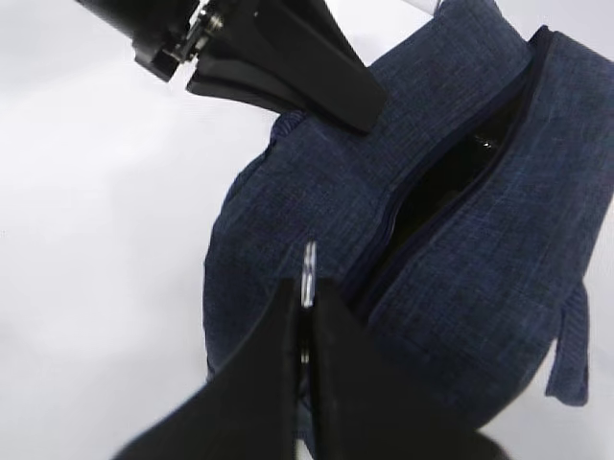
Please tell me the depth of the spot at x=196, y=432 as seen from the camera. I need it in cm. Roughly 6.0 cm
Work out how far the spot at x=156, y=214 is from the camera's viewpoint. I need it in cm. Roughly 37.3 cm
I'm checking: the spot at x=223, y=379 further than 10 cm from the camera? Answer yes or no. No
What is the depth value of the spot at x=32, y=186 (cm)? Roughly 37.8 cm
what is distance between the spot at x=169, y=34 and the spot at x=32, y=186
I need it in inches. Roughly 9.6 in
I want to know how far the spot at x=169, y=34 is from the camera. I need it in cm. Roughly 20.4 cm
